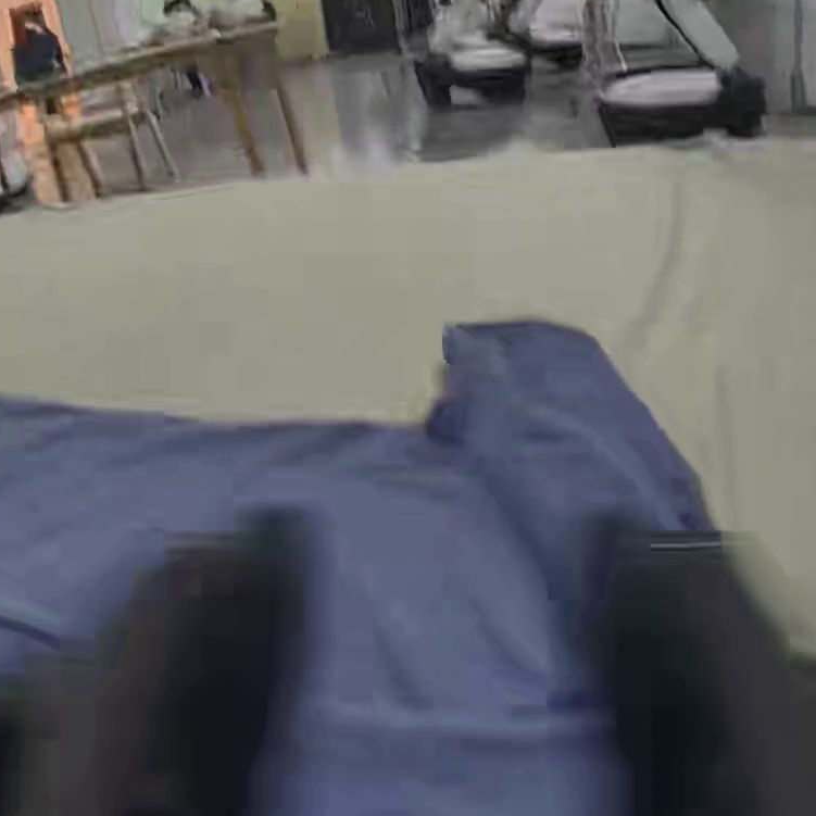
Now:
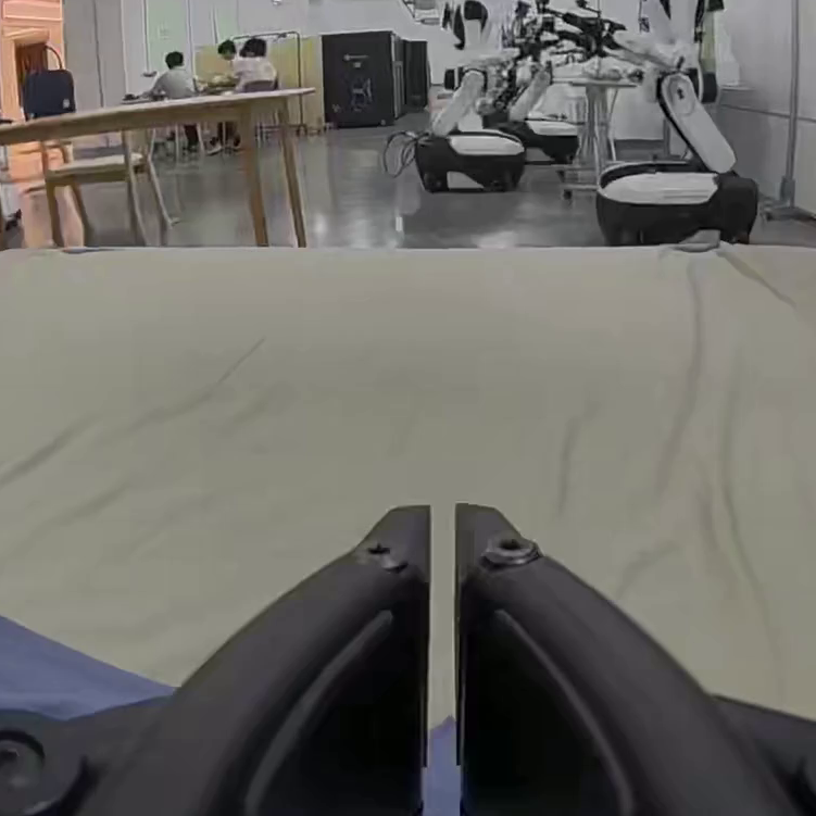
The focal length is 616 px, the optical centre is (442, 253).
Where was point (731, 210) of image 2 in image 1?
[739, 108]
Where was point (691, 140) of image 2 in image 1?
[691, 37]
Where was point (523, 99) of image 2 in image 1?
[523, 9]
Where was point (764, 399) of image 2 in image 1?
[746, 301]
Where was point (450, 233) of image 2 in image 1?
[457, 149]
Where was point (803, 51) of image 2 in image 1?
out of view
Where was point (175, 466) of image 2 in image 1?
[147, 408]
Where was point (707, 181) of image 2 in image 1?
[710, 79]
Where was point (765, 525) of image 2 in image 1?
[735, 438]
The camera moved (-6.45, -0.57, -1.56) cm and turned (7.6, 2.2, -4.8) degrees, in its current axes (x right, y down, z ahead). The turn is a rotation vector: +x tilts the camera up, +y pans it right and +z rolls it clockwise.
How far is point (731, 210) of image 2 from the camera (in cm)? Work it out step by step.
Same point in image 1: (739, 108)
Lens distortion: too large to triangulate
Depth ≈ 237.6 cm
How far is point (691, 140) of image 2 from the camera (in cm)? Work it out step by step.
Same point in image 1: (691, 37)
Lens distortion: too large to triangulate
Depth ≈ 248.6 cm
